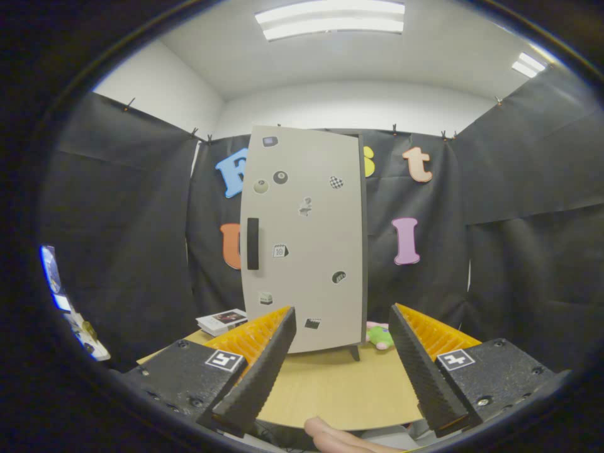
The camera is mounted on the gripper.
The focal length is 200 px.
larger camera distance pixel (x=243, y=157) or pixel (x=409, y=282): pixel (x=243, y=157)
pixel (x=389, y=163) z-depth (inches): 43
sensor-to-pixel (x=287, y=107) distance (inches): 64
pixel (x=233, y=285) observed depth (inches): 44
